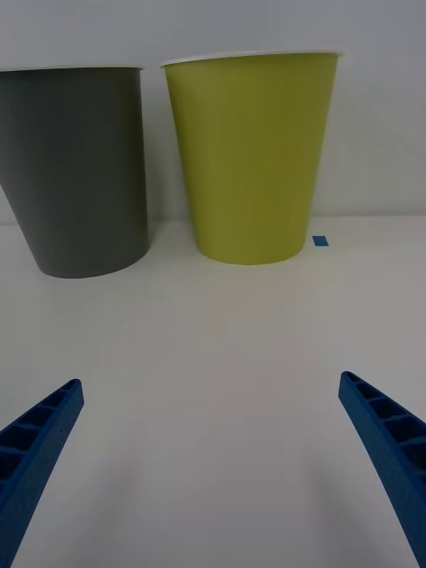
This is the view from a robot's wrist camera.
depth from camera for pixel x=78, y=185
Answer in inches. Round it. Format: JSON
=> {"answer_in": 15}
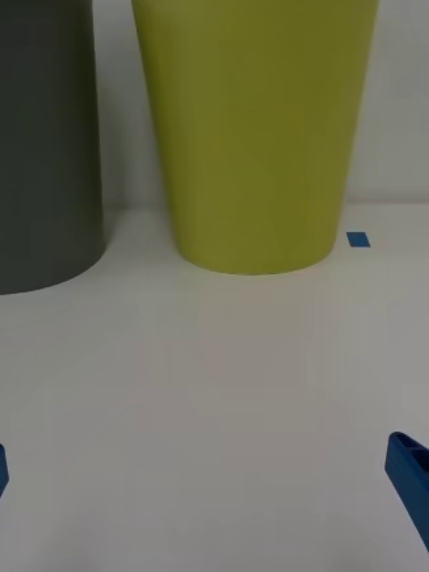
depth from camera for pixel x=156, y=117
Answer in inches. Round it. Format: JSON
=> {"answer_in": 17}
